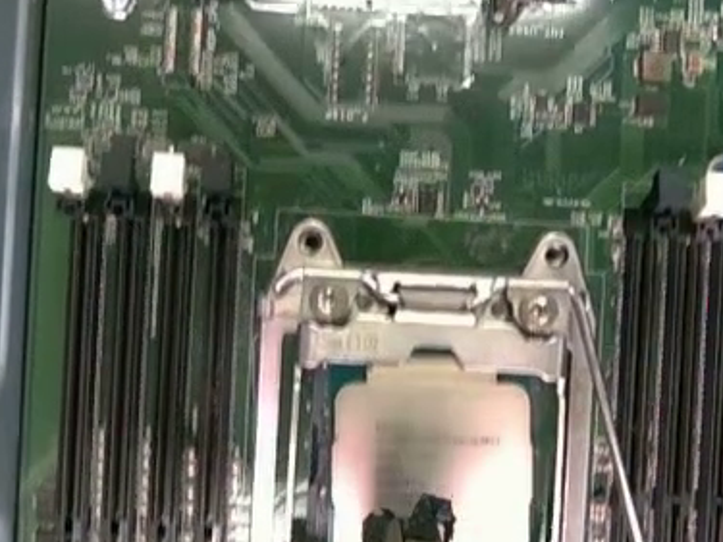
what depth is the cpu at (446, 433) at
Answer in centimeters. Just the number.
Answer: 16.9
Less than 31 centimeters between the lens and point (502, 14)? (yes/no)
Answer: Yes.
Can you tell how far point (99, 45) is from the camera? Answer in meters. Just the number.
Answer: 0.171
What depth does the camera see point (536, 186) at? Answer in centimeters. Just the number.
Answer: 17.6
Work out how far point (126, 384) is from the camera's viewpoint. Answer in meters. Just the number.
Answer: 0.172
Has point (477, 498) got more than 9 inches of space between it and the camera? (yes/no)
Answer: No.
